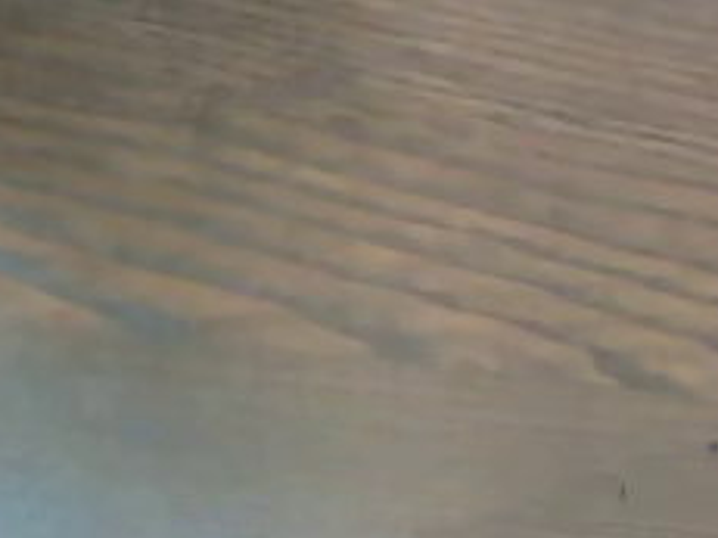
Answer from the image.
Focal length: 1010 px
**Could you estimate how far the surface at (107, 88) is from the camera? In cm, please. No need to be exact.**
roughly 33 centimeters

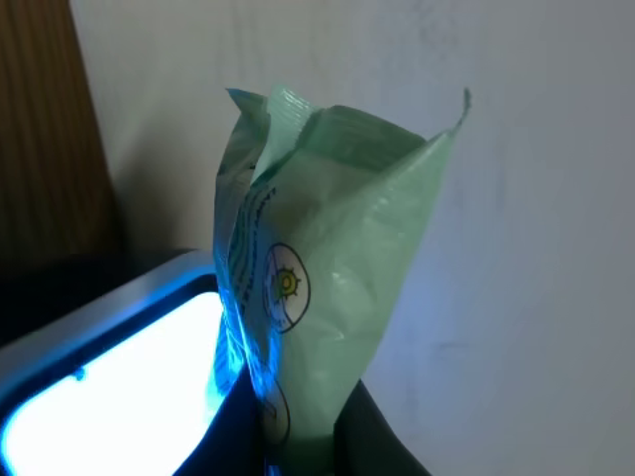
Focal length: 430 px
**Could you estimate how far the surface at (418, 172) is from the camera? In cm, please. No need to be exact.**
roughly 7 centimeters

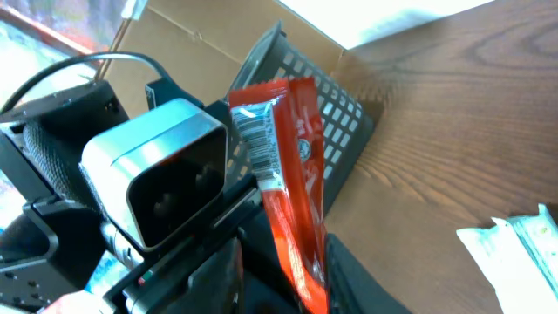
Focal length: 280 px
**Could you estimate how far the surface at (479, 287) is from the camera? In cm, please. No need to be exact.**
roughly 29 centimeters

